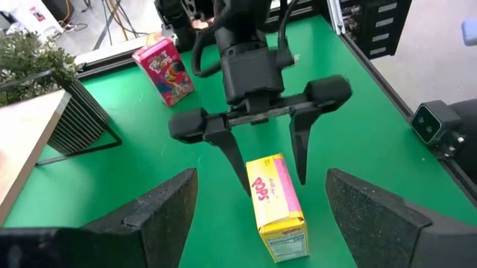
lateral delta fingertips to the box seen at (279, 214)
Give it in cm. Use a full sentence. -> I need to move sideways to line up with the box seen at (279, 214), and the move is 2.2 cm to the right.
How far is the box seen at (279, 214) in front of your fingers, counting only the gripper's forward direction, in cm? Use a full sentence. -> The approach-axis offset between the TCP and the box seen at (279, 214) is 7.0 cm.
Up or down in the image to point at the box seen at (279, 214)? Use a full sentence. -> To point straight at the box seen at (279, 214), the robot's hand shifts in its camera picture down.
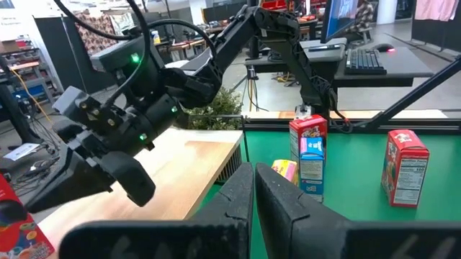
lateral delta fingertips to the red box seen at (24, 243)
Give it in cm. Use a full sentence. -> I need to move sideways to line up with the red box seen at (24, 243), and the move is 22.5 cm to the left.
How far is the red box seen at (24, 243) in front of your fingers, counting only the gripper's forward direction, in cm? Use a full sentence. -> The approach-axis offset between the TCP and the red box seen at (24, 243) is 8.8 cm.
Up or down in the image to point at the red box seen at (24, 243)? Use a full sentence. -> To point straight at the red box seen at (24, 243), the robot's hand shifts in its camera picture down.
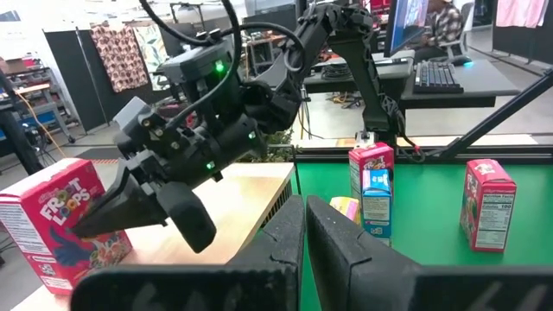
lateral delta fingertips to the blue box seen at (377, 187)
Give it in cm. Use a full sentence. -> I need to move sideways to line up with the blue box seen at (377, 187), and the move is 13.3 cm to the right.
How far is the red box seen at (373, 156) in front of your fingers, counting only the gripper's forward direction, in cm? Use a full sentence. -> The approach-axis offset between the TCP and the red box seen at (373, 156) is 39.1 cm.
